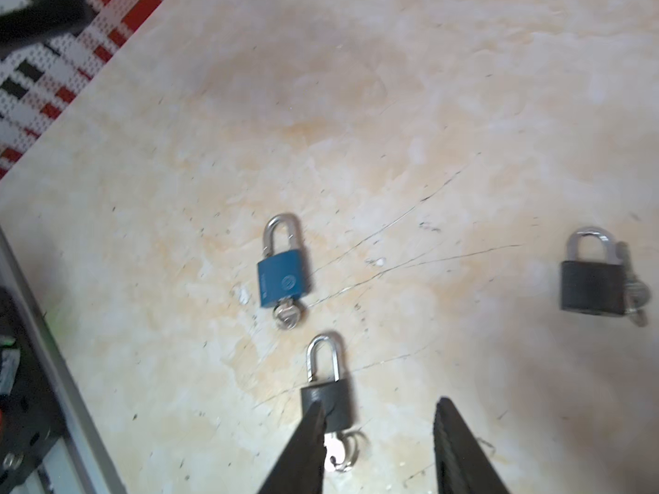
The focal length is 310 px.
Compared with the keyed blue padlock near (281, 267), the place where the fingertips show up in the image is lower.
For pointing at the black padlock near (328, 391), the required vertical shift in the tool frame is down.
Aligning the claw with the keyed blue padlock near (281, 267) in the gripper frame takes 2.7 inches to the left and 1.5 inches down.
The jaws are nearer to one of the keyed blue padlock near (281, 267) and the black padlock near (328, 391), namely the black padlock.
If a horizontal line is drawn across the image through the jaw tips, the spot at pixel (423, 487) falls below it.
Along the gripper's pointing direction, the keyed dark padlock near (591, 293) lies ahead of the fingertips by 3.5 inches.
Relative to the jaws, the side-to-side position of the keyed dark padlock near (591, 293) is 5.1 inches to the right.
